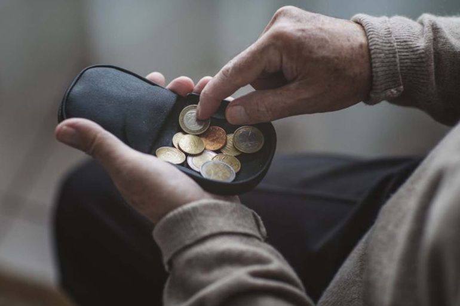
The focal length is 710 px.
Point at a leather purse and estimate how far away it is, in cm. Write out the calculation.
Position in the image: (155, 120)
Edges: (72, 83), (267, 169)
Size in the image = √((267 - 72)² + (169 - 83)²) = 213 px
Physical size ≈ 16.5 cm
Distance = focal length × physical size / size in the image = 710 × 16.5 / 213 = 55.0 cm
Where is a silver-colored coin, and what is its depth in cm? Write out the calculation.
Position in the image: (217, 171)
Edges: (201, 167), (235, 175)
Size in the image = √((235 - 201)² + (175 - 167)²) = 35 px
Physical size ≈ 2.6 cm
Distance = focal length × physical size / size in the image = 710 × 2.6 / 35 = 52.7 cm
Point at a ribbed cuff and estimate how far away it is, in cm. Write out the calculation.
Position in the image: (204, 225)
Edges: (153, 235), (256, 215)
Size in the image = √((256 - 153)² + (235 - 215)²) = 105 px
Physical size ≈ 7.0 cm
Distance = focal length × physical size / size in the image = 710 × 7.0 / 105 = 47.3 cm
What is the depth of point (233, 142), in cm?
56.1
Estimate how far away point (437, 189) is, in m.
0.425
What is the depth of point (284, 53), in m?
0.531
